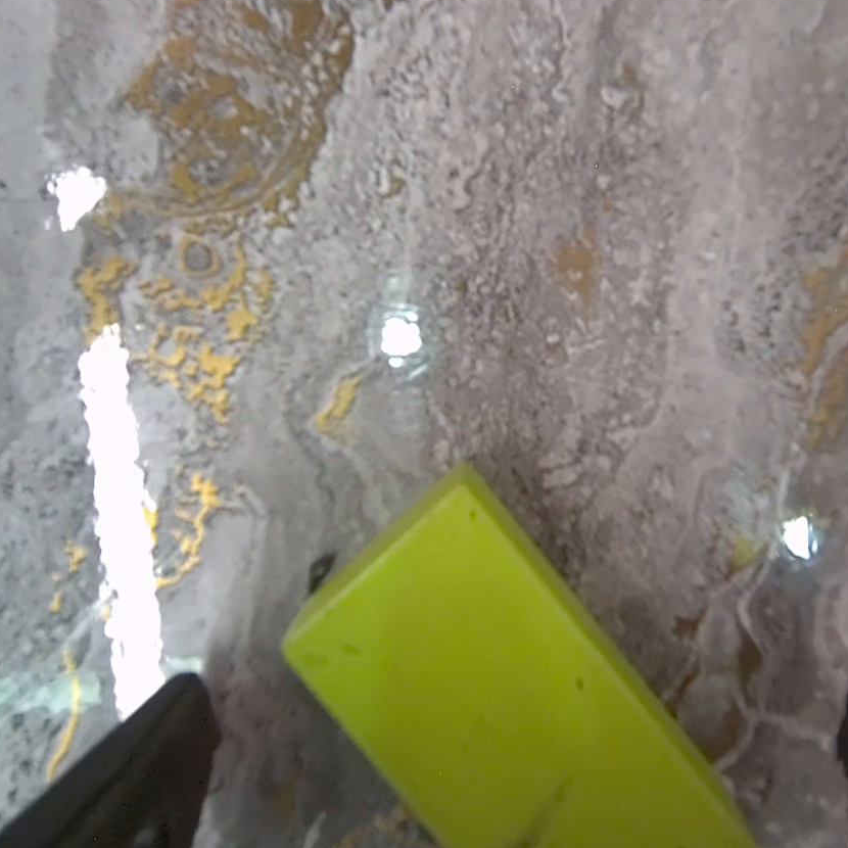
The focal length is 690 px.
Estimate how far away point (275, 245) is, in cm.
9.8
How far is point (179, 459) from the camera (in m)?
0.10
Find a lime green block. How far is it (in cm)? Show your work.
Pixel: (446, 645)
Opposite edges: (423, 822), (621, 656)
Size in pixels = sqrt((621 - 423)^2 + (822 - 656)^2) = 258 px
Actual size ≈ 3.1 cm
Distance from the camera = focal length * actual size / size in pixels = 690 * 3.1 / 258 = 8.3 cm
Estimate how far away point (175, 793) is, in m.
0.09
